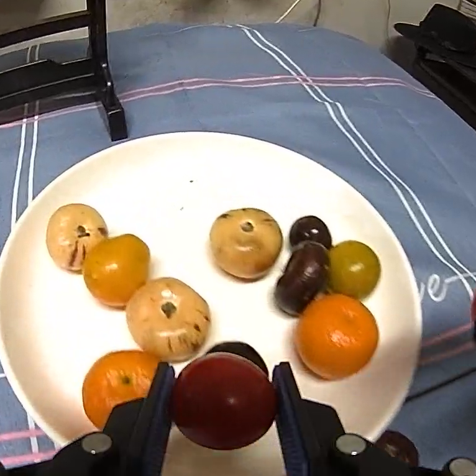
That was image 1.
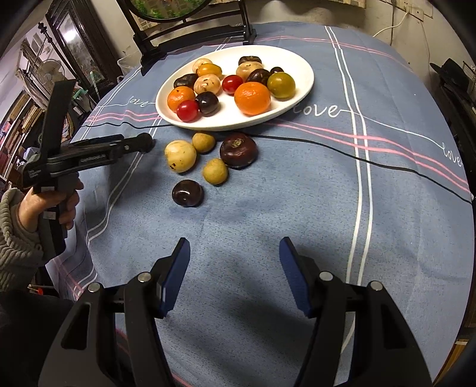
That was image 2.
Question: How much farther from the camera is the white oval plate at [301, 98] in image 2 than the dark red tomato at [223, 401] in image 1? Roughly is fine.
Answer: 9 centimetres.

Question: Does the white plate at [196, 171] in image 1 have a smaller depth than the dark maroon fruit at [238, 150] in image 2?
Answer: No.

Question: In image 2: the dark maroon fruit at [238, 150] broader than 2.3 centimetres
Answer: Yes.

